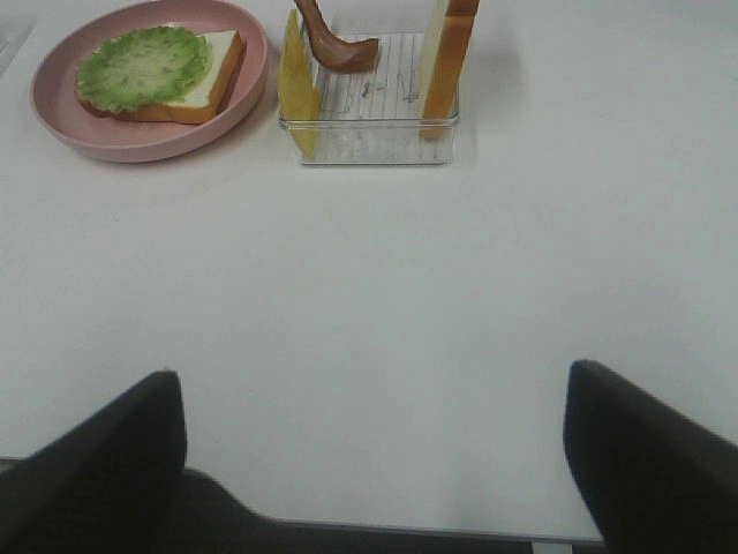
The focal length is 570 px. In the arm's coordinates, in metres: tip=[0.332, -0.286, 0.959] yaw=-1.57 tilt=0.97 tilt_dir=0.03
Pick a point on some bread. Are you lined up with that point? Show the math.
Bread: pixel (201, 104)
Going straight down, the gripper lands: below the image
Error right in the image: about -0.138 m
Error up in the image: about 0.326 m
Image right, in the arm's axes = (cos(yaw), sin(yaw)) = (cos(-1.57), sin(-1.57)) = (0.001, -1.000)
Image up, in the arm's axes = (-sin(yaw), cos(yaw)) = (1.000, 0.001)
Move = error right * image right + error up * image up = -0.138 * (0.001, -1.000) + 0.326 * (1.000, 0.001) = (0.326, 0.138) m
Goal = tip + move = (0.332, -0.286) + (0.326, 0.138) = (0.658, -0.148) m
Length of the move = sqrt(0.326^2 + 0.138^2) = 0.354 m
Lined up (within 0.02 m)? 0.354 >= 0.02, so no
